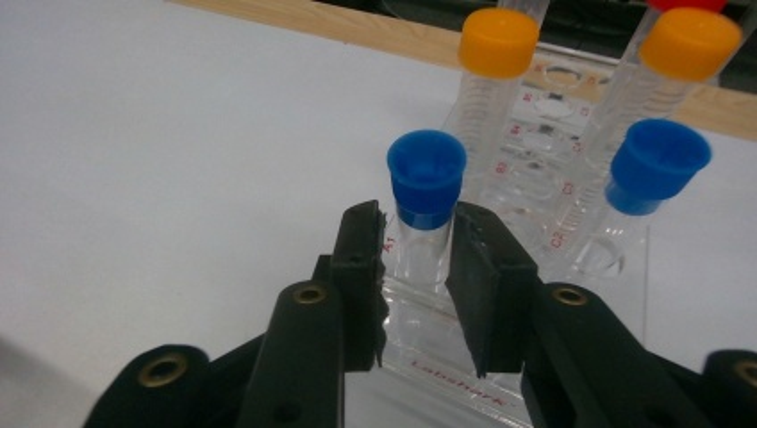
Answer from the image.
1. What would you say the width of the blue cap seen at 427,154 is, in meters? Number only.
0.012
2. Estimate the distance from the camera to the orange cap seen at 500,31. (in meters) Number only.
0.104
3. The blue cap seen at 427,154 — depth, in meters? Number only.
0.070
